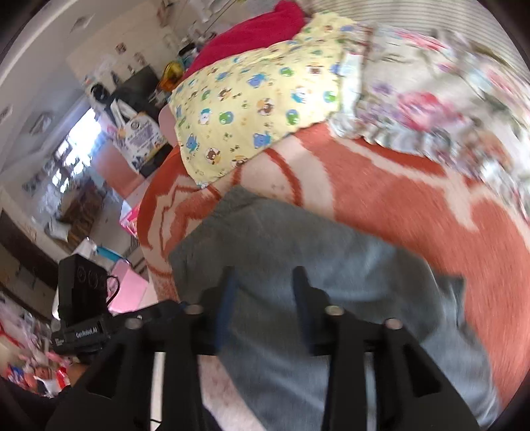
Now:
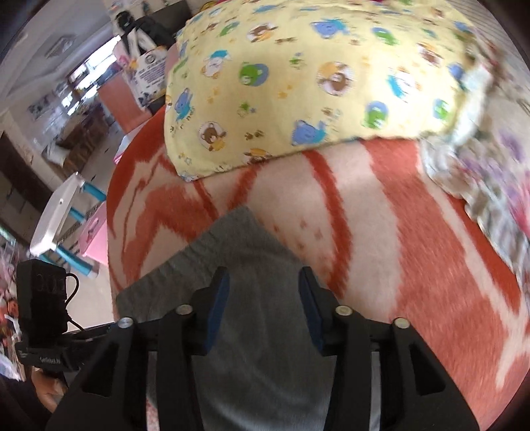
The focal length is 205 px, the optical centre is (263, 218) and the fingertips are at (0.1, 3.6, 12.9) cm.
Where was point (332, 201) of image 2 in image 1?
[285, 169]
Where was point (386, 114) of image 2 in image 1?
[297, 114]
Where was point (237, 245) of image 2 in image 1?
[238, 200]
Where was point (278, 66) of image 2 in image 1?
[237, 110]
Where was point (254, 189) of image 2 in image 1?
[242, 178]
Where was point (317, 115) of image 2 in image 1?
[262, 128]
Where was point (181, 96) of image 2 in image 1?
[189, 138]
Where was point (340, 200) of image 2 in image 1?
[289, 167]
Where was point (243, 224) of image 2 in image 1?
[240, 191]
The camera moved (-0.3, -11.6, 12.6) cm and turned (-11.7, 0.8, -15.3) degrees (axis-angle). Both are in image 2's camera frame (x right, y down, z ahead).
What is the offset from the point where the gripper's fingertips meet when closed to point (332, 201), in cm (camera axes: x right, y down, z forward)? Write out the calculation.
In image 1: (285, 169)
Lens distortion: small
Corrected for the turn = (285, 169) rotated by (11.7, -0.8, 15.3) degrees = (302, 130)
Parallax in y = 130 - 201 = -71 px
Pixels from centre = 130 - 218 = -88 px
Depth = (focal length * move down - pixels from centre * move ahead) / parallax = (205 * (-11.6) - (-88) * 12.6) / (-71) = (-2378 - (-1108.8)) / (-71) = -1269.2 / (-71) = 17.9 cm
Right of the camera: about 6.3 cm
Down from the camera: about -1.5 cm
From the fingertips = (right, down, depth) - fingertips = (6.3, -1.5, 17.9) - (0.1, 3.6, 12.9) = (6.2, -5.1, 5.0) cm
Is that point where the fingertips would close? no
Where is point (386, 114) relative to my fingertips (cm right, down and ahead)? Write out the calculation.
In image 1: (297, 114)
Lens distortion: too large to triangulate
Depth: about 13.6 cm
Right of the camera: about 10.6 cm
Down from the camera: about -9.0 cm
From the fingertips = (right, down, depth) - fingertips = (10.6, -9.0, 13.6) - (0.1, 3.6, 12.9) = (10.5, -12.6, 0.7) cm
Is that point where the fingertips would close? no
